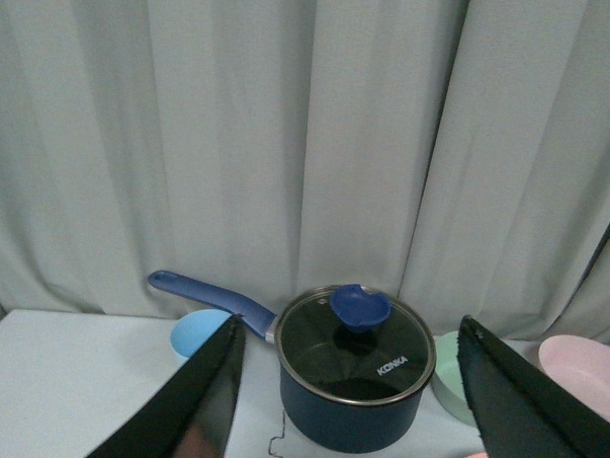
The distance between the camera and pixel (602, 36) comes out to 34 centimeters.
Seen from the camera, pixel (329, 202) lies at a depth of 43 centimeters.
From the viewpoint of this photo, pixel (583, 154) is 40 centimeters away.
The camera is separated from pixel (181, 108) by 38 centimeters.
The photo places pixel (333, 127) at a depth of 38 centimeters.
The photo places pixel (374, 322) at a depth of 39 centimeters.
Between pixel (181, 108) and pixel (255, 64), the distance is 8 centimeters.
